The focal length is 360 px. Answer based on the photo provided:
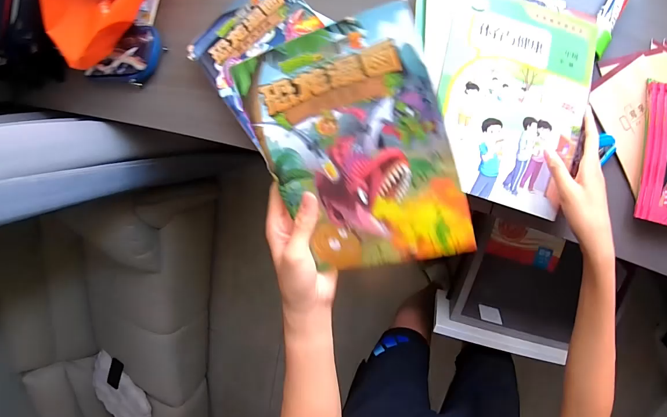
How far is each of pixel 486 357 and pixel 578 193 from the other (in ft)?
1.54

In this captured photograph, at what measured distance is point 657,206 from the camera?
1.076 ft

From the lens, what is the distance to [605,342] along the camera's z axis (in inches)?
11.58

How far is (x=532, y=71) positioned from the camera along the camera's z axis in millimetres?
358

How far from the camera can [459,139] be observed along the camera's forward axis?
1.305ft

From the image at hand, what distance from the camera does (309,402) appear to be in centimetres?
37.5

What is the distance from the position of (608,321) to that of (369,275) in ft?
3.01

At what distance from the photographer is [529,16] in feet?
1.11

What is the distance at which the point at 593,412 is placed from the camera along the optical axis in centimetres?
27.8

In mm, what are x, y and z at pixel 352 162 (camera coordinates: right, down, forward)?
(17, -41, 324)

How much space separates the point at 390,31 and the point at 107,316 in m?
1.73

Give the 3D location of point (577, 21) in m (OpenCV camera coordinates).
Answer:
(0.302, -0.237, 0.323)

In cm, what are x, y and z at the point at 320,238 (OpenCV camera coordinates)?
(-1.3, 3.0, 36.4)

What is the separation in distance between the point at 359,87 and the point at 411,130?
58 millimetres

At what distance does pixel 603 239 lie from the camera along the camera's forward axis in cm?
30.1

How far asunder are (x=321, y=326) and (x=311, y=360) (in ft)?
0.14

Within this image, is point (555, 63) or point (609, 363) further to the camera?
point (555, 63)

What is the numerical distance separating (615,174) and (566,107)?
13.1cm

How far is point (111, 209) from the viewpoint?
984 millimetres
